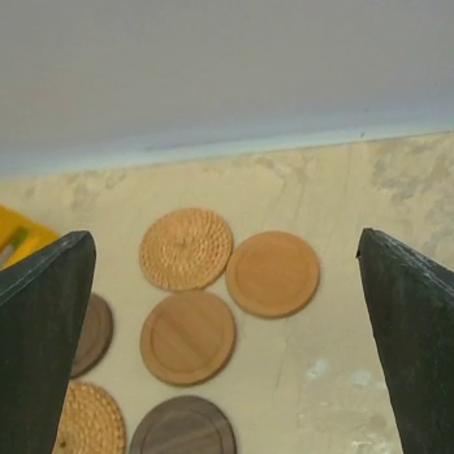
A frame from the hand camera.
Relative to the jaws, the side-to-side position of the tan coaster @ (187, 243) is 0.041 m to the left.
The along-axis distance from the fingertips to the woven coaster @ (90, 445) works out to 0.020 m.
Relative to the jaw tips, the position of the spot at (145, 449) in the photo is lower.
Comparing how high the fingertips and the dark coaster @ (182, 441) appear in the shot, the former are higher.
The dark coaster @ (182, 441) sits 0.337 m from the gripper's fingertips.
